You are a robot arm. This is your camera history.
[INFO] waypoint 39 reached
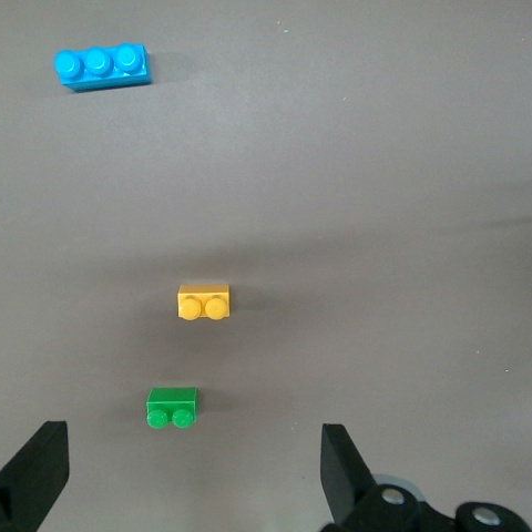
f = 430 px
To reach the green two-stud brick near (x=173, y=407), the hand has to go left.
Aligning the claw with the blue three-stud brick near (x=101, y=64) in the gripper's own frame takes 0.118 metres left and 0.251 metres up.
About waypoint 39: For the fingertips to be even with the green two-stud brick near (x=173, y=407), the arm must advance 0.374 metres.
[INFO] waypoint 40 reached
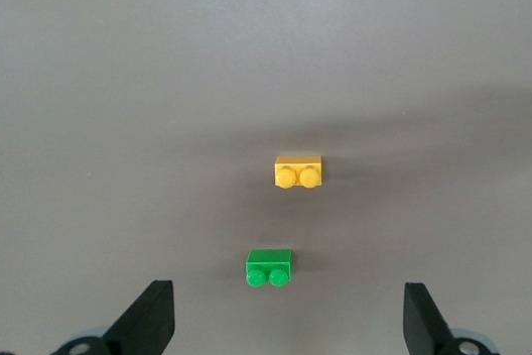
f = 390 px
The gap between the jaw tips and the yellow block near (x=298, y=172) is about 0.353 metres.
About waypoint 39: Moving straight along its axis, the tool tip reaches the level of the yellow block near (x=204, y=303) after 0.354 metres.
